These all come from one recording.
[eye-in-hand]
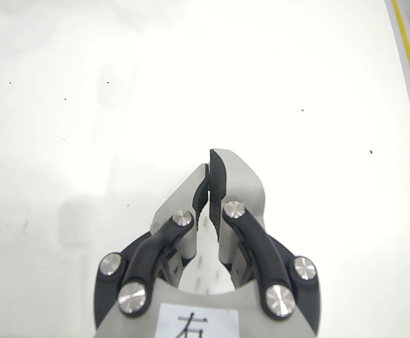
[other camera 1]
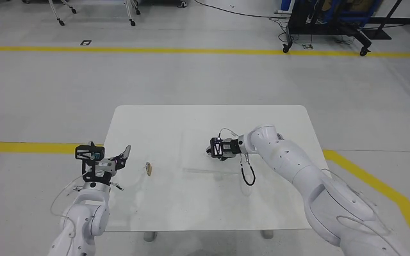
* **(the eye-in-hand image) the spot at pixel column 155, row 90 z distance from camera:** 0.18 metres.
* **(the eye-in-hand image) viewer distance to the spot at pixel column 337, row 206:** 0.21 metres.
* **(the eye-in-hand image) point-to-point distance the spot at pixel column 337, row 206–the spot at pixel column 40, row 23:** 0.35 metres.
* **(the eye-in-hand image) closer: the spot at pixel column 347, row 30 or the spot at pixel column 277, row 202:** The spot at pixel column 277, row 202.
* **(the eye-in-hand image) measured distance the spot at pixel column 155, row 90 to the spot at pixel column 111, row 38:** 0.07 metres.
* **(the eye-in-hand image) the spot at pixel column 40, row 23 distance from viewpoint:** 0.17 metres.
